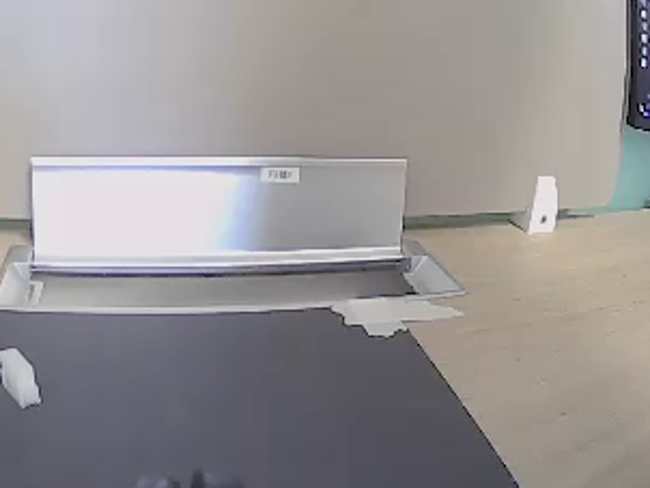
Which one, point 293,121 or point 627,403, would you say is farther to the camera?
point 293,121

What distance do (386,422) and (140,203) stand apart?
0.265 meters

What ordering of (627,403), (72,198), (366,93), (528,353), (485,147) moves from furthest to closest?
(485,147) → (366,93) → (72,198) → (528,353) → (627,403)

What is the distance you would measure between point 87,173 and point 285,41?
0.598 feet

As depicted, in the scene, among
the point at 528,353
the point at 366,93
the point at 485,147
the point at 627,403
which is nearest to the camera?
the point at 627,403

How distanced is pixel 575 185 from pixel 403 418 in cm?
41.1

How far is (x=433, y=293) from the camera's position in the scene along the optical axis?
46.5cm

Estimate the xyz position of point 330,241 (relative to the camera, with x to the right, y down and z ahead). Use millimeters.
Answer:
(4, -2, 512)

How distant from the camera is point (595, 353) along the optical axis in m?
0.375

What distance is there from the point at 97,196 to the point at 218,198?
0.307 ft

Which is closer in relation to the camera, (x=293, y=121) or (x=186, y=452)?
(x=186, y=452)

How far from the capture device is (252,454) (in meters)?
0.275

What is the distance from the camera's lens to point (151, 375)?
32.4 centimetres

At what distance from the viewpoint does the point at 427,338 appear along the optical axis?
39.7 centimetres

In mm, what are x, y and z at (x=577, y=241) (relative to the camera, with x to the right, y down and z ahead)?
(288, 9, 590)

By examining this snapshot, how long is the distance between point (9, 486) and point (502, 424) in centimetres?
25.7

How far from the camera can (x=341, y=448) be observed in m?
0.286

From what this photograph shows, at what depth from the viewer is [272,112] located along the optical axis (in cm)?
47.0

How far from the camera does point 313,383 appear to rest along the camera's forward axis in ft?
1.109

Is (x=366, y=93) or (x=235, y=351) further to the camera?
(x=366, y=93)

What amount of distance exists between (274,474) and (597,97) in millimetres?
523

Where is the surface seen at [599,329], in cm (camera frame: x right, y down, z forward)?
(23.1, 7.8, 40.9)

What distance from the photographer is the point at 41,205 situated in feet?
1.431
